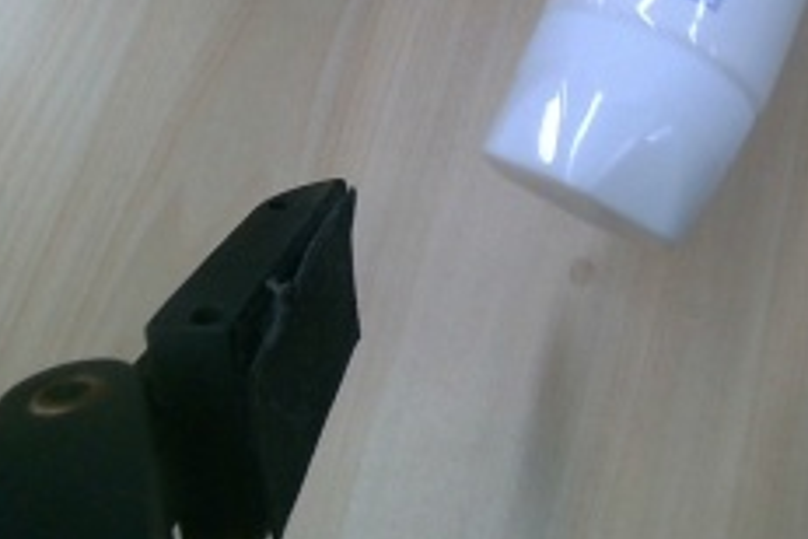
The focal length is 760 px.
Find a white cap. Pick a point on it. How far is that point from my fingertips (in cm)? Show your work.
Where the fingertips would meet: at (582, 232), depth ≈ 11.4 cm
White cap: at (627, 131), depth ≈ 10.7 cm
Ahead = object depth - fingertip depth = 10.7 - 11.4 = -0.7 cm
Right of the fingertips ≈ 0.6 cm
Down from the fingertips ≈ -1.5 cm
Distance = √(ahead² + right² + down²) = √((-0.7)² + 0.6² + (-1.5)²) = 1.8 cm
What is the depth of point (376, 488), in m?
0.175
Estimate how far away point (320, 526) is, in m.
0.175
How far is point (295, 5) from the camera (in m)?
0.213
